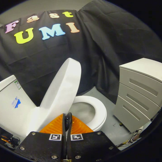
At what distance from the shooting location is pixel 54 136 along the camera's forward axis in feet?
0.175

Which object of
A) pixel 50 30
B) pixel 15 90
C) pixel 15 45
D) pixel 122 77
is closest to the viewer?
pixel 15 90

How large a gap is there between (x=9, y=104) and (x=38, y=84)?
0.743 m

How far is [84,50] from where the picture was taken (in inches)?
41.65

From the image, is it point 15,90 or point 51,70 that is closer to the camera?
point 15,90

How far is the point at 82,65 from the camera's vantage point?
1.095 meters

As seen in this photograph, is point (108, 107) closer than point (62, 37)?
Yes

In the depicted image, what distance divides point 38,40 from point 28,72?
543 mm

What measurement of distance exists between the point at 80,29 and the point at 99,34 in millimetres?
369

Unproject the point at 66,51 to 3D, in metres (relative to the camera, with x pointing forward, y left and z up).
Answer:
(0.949, 0.184, 0.476)

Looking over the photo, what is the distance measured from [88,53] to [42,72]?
0.779m

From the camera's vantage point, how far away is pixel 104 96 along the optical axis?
101.5cm

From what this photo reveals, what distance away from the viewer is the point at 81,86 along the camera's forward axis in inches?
45.63

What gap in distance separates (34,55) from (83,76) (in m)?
0.796

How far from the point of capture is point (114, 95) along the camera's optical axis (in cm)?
100.3

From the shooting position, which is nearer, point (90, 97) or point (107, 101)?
point (90, 97)

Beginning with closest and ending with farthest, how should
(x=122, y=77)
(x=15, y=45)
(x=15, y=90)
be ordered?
(x=15, y=90) < (x=122, y=77) < (x=15, y=45)

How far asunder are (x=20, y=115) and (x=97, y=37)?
4.211ft

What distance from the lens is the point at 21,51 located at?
2.219 ft

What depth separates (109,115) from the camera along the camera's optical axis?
61.2 centimetres

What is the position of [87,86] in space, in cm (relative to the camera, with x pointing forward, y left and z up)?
(122.2, -10.5, -10.8)

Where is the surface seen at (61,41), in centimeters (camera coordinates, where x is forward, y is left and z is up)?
(88.8, 25.1, 66.4)

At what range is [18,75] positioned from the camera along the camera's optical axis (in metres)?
0.711
